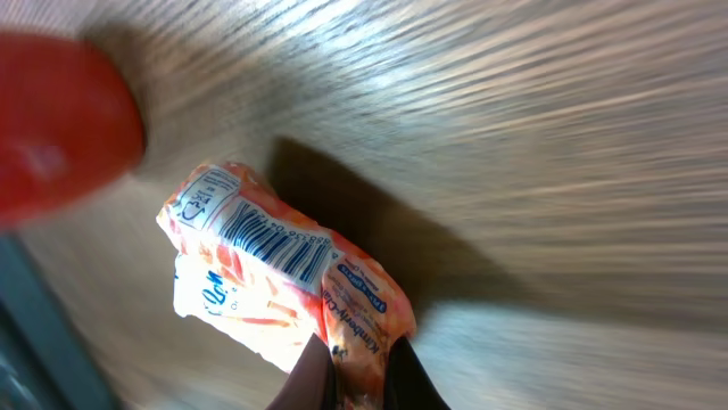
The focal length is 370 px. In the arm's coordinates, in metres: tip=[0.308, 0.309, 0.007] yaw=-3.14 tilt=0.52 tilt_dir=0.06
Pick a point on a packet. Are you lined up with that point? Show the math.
Packet: pixel (273, 273)
Spot straight below the gripper: (391, 298)
Offset right in the picture ≈ -0.018 m
Offset up in the picture ≈ 0.020 m
Picture right, in the arm's axes = (cos(yaw), sin(yaw)) = (cos(-3.14), sin(-3.14)) = (-1.000, -0.002)
Picture up, in the arm's axes = (-sin(yaw), cos(yaw)) = (0.002, -1.000)
Move = offset right · picture right + offset up · picture up = -0.018 · (-1.000, -0.002) + 0.020 · (0.002, -1.000) = (0.018, -0.020) m
Target = tip + move = (0.308, 0.309) + (0.018, -0.020) = (0.326, 0.289) m
Length of the move = √(0.018² + (-0.020)²) = 0.027 m
Lined up (within 0.02 m)? 0.027 ≥ 0.02, so no
